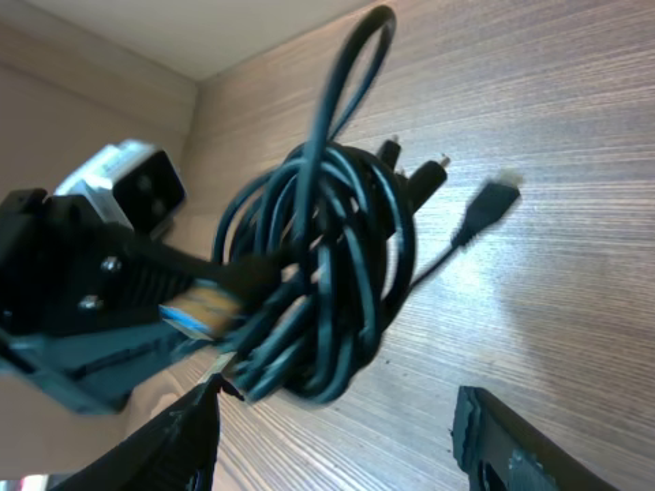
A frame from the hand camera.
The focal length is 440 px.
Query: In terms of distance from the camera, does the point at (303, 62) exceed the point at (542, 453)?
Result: Yes
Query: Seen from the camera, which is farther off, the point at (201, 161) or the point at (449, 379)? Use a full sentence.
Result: Comparing how far the point at (201, 161) and the point at (449, 379) are from the camera, the farther is the point at (201, 161).
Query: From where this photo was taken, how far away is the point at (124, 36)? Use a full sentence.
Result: Measured from the camera, the point at (124, 36) is 0.780 meters away.
